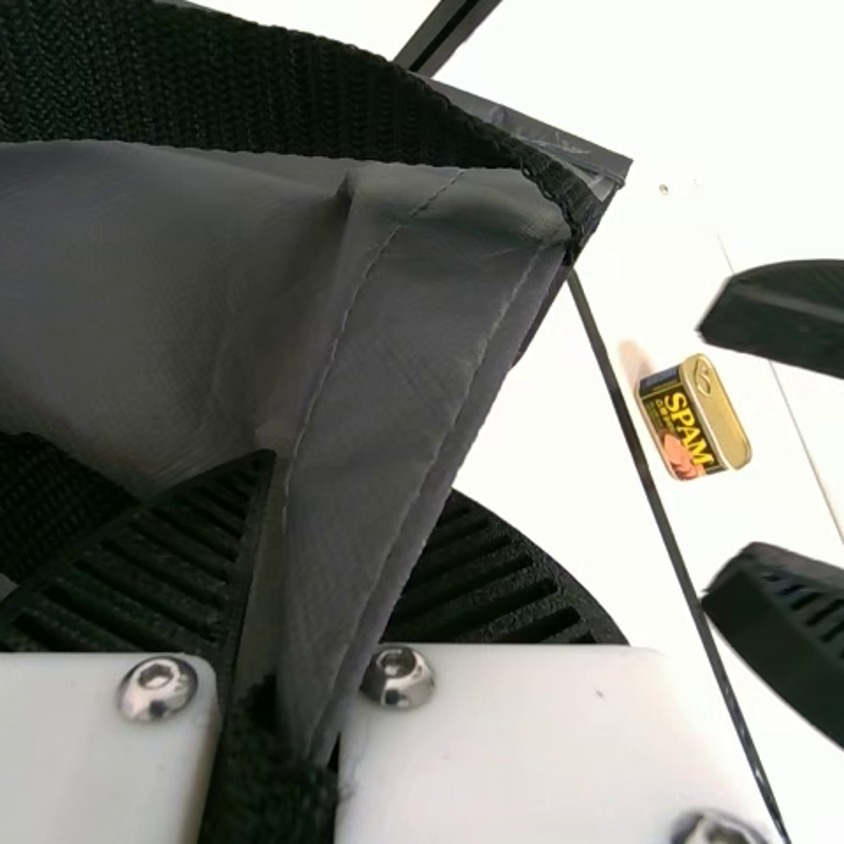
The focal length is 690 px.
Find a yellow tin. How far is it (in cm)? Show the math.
Position in the image: (697, 419)
Edge pixels: (668, 367), (715, 472)
Size in pixels = sqrt((715 - 668)**2 + (472 - 367)**2) = 115 px
Actual size ~ 9.3 cm
Distance = focal length * actual size / size in pixels = 690 * 9.3 / 115 = 55.8 cm
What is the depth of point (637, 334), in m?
0.618
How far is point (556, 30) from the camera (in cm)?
44.9
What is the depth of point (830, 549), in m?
0.702
